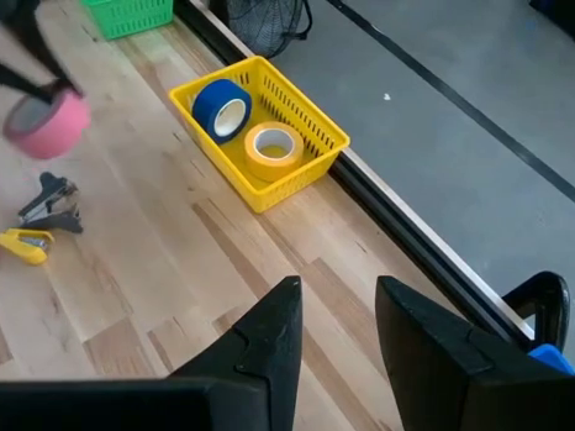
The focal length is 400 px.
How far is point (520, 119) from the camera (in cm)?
186.3
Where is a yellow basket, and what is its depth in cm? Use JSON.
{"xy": [280, 103], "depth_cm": 43.2}
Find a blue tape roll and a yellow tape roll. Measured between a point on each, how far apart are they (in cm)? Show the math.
Blue tape roll: pixel (222, 103), depth ≈ 38.4 cm
Yellow tape roll: pixel (275, 142), depth ≈ 43.0 cm
Offset in the image plane ≈ 5.6 cm
Depth offset = 43.0 - 38.4 = 4.6 cm
Total distance = √(offset in the image plane² + depth offset²) = √(5.6² + 4.6²) = 7.2 cm
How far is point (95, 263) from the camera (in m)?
0.35
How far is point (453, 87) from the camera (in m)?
1.93
